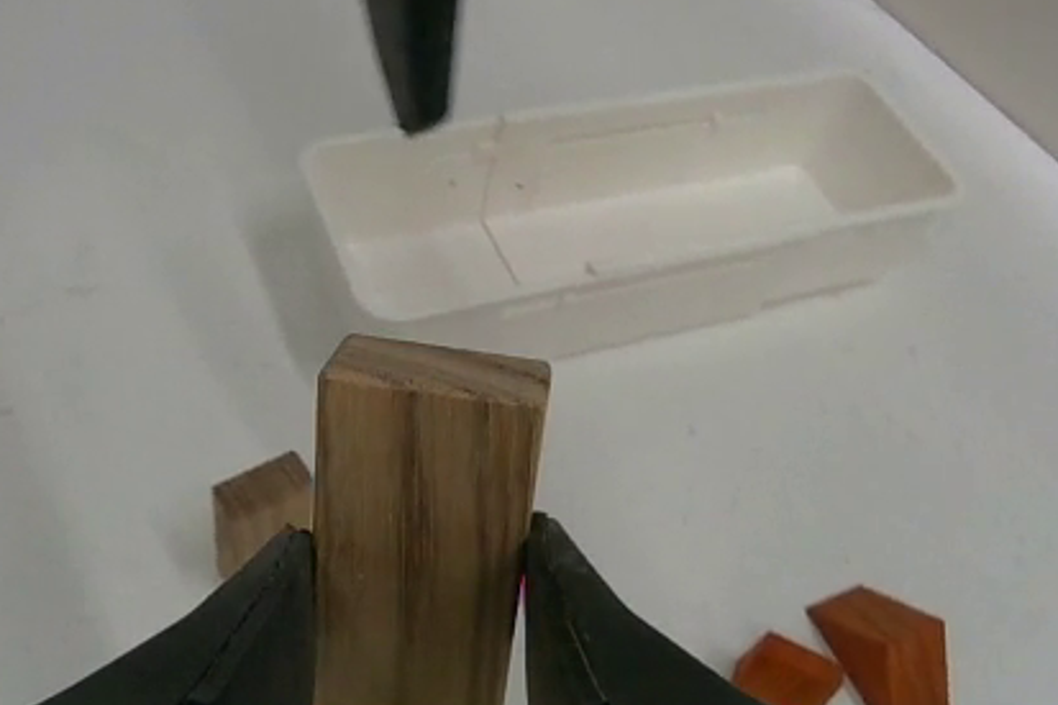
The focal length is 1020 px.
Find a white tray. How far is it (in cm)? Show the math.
Pixel: (864, 219)
Edge pixels: (620, 104), (651, 333)
Apparent size = sqrt((651 - 620)^2 + (333 - 104)^2) = 231 px
True size ≈ 10.6 cm
Depth = focal length * true size / apparent size = 1020 * 10.6 / 231 = 46.8 cm
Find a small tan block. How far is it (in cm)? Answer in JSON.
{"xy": [262, 511], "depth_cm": 31.7}
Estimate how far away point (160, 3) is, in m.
0.538
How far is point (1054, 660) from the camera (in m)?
0.396
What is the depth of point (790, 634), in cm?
38.4
